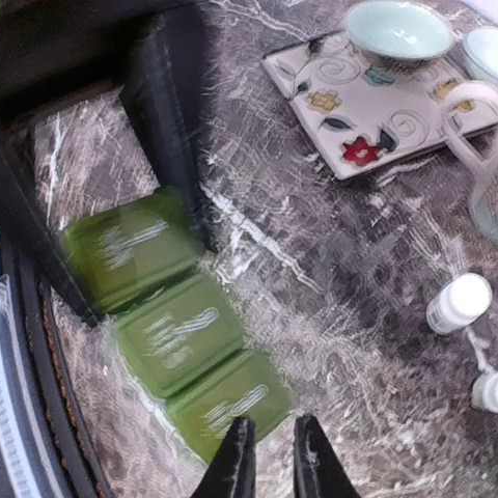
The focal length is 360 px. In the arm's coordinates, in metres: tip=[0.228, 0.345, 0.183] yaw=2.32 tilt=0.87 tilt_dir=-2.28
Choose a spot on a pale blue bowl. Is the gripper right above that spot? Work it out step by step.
Pale blue bowl: at (404, 35)
Spot straight below the gripper: (279, 427)
Offset right in the image ~ 0.135 m
Offset up in the image ~ 0.371 m
Image right, in the arm's axes = (cos(yaw), sin(yaw)) = (cos(2.32), sin(2.32)) = (-0.681, 0.732)
Image up, in the arm's axes = (-sin(yaw), cos(yaw)) = (-0.732, -0.681)
Move = offset right * image right + offset up * image up = 0.135 * (-0.681, 0.732) + 0.371 * (-0.732, -0.681) = (-0.364, -0.154) m
Goal = tip + move = (0.228, 0.345) + (-0.364, -0.154) = (-0.136, 0.191) m
Distance to move = sqrt((-0.364)**2 + (-0.154)**2) = 0.395 m
Lined up (within 0.02 m)? 0.395 >= 0.02, so no
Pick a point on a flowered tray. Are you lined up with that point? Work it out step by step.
Flowered tray: at (367, 118)
Spot straight below the gripper: (279, 427)
Offset right in the image ~ 0.075 m
Offset up in the image ~ 0.267 m
Image right, in the arm's axes = (cos(yaw), sin(yaw)) = (cos(2.32), sin(2.32)) = (-0.681, 0.732)
Image up, in the arm's axes = (-sin(yaw), cos(yaw)) = (-0.732, -0.681)
Move = offset right * image right + offset up * image up = 0.075 * (-0.681, 0.732) + 0.267 * (-0.732, -0.681) = (-0.247, -0.127) m
Goal = tip + move = (0.228, 0.345) + (-0.247, -0.127) = (-0.019, 0.218) m
Distance to move = sqrt((-0.247)**2 + (-0.127)**2) = 0.278 m
Lined up (within 0.02 m)? 0.278 >= 0.02, so no
